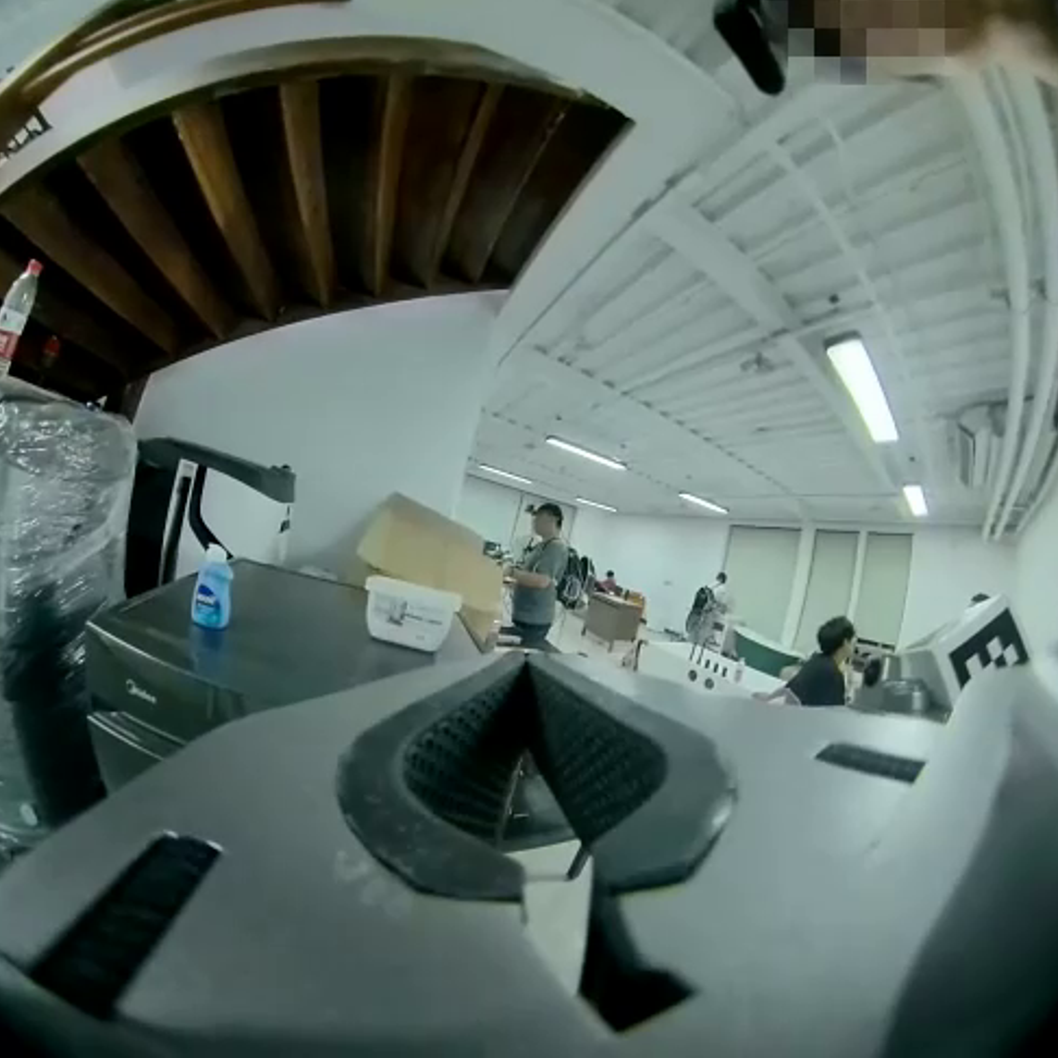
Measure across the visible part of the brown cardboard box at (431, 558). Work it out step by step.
Real size ≈ 55.8 cm
Edges: (370, 520), (499, 601)
Size in the image = sqrt((499 - 370)^2 + (601 - 520)^2) = 152 px
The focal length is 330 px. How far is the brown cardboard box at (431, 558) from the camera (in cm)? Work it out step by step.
Distance from the camera = focal length * real size / size in the image = 330 * 55.8 / 152 = 121.1 cm
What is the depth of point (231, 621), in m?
0.381
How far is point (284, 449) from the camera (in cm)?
141.2
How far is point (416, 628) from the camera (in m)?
0.515
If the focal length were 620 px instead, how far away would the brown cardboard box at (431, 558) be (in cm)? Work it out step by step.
Distance from the camera = focal length * real size / size in the image = 620 * 55.8 / 152 = 227.6 cm
